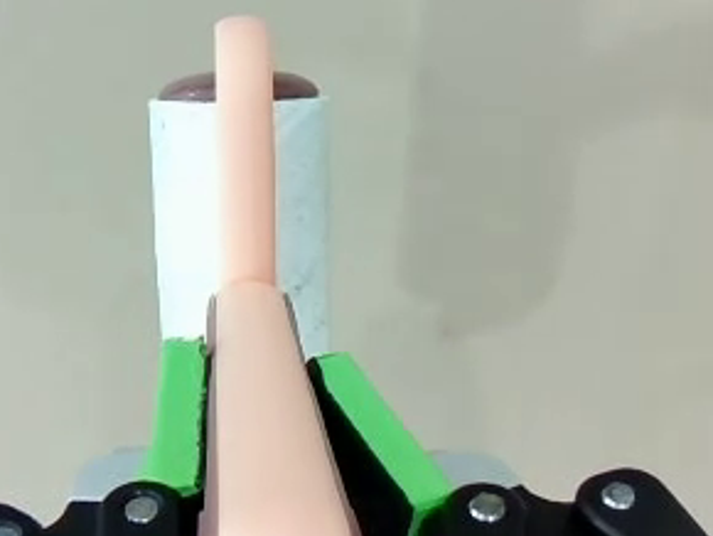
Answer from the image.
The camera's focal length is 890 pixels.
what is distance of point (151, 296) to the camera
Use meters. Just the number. 0.367
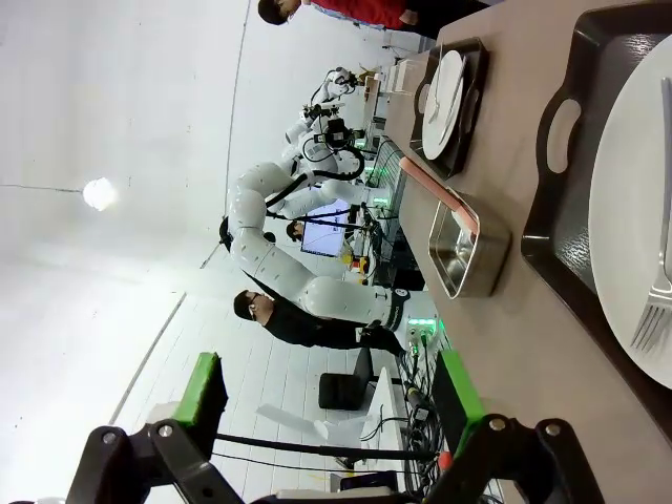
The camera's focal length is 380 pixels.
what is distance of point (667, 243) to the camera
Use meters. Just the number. 0.219
